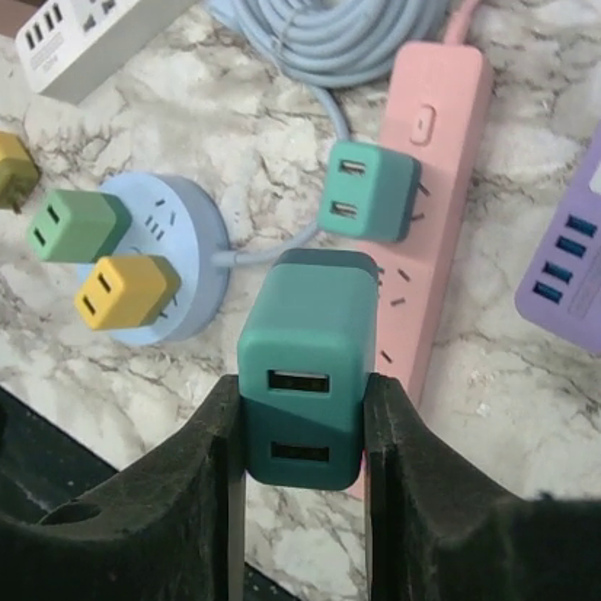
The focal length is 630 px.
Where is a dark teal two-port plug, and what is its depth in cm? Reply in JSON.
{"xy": [306, 338], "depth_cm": 12.2}
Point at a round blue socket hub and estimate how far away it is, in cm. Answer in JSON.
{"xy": [198, 217], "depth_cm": 37.4}
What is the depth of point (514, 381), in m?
0.315
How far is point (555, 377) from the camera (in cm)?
30.5
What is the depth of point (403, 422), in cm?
10.9
